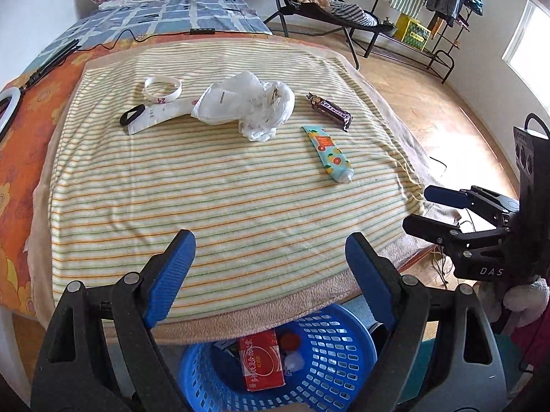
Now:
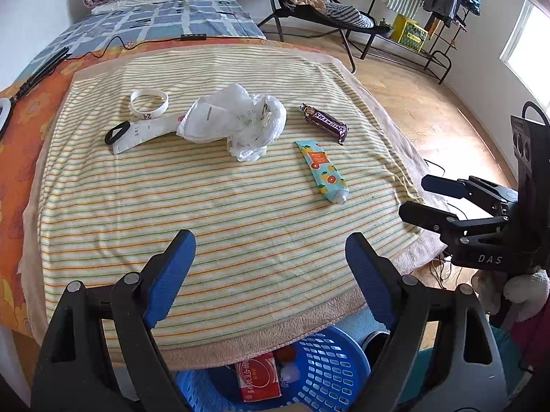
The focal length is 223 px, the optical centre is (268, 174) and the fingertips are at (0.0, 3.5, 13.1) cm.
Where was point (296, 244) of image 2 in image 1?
[304, 219]
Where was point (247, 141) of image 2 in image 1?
[258, 122]
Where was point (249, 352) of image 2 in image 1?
[259, 324]
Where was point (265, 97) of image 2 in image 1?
[275, 83]
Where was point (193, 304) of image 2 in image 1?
[204, 275]
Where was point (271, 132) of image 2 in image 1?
[281, 114]
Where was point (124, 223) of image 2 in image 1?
[138, 197]
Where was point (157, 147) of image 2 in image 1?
[172, 128]
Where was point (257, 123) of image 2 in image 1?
[267, 106]
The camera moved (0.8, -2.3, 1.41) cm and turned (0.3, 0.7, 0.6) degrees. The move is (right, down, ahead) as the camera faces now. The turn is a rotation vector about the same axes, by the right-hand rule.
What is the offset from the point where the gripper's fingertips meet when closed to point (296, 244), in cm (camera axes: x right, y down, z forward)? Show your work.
In image 1: (304, 219)
Lens distortion: too large to triangulate
Depth ≈ 21.9 cm
Right of the camera ≈ 2.9 cm
Down from the camera ≈ 7.2 cm
From the fingertips = (right, down, depth) - fingertips = (2.9, 7.2, 21.9) - (0.0, 3.5, 13.1) = (2.9, 3.7, 8.8) cm
Between the fingers? no
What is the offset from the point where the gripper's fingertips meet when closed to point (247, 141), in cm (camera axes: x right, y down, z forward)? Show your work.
In image 1: (258, 122)
Lens distortion: small
With the camera's turn undone = (258, 122) rotated by (-0.3, -0.7, -0.6) degrees = (255, 123)
Shift in y = 123 - 141 = -18 px
Pixels from centre = 123 - 174 = -51 px
Depth = (focal length × move down - pixels from centre × move ahead) / shift = (223 × (-2.3) - (-51) × 1.41) / (-18) = (-512.9 - (-71.91)) / (-18) = -440.99 / (-18) = 24.5 cm
Right of the camera = (x - centre x) × depth / focal length = (247 - 268) × 24.5 / 223 = -2.3 cm
Down from the camera = (y - centre y) × depth / focal length = (141 - 174) × 24.5 / 223 = -3.6 cm
From the fingertips = (right, down, depth) - fingertips = (-2.3, -3.6, 24.5) - (0.0, 3.5, 13.1) = (-2.3, -7.1, 11.4) cm
Between the fingers? no
